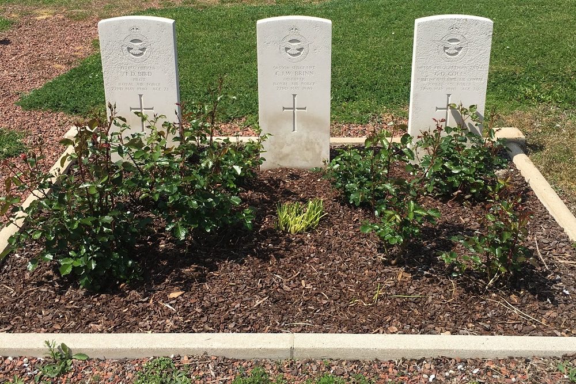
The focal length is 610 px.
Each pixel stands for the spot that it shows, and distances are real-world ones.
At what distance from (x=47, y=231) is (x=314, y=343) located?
1.94 m

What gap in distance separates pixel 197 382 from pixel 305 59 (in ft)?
10.6

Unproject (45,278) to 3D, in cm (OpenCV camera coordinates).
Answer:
(-178, 64, 443)

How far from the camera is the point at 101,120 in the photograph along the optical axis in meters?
4.73

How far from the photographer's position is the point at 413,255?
182 inches

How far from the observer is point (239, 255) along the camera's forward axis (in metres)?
4.61

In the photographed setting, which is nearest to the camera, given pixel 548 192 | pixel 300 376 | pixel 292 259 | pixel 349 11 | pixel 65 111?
pixel 300 376

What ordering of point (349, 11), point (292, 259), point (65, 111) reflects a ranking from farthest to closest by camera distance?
point (349, 11), point (65, 111), point (292, 259)

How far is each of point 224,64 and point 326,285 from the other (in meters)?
5.77

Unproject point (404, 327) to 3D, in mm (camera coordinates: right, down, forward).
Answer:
(759, 881, 3943)

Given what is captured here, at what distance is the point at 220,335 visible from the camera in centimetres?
377

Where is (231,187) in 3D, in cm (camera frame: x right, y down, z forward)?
(-47, -3, 501)

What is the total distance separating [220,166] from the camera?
15.8 feet

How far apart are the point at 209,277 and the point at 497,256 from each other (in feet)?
6.55

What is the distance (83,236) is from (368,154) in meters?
2.47

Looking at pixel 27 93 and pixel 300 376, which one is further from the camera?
pixel 27 93

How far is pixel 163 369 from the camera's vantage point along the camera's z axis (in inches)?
142

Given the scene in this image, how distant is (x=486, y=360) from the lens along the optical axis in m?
3.66

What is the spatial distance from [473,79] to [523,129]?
1.68 metres

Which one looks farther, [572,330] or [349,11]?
[349,11]

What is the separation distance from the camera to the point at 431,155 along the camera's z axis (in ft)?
18.3

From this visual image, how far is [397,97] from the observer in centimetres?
808

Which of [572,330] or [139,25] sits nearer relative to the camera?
[572,330]
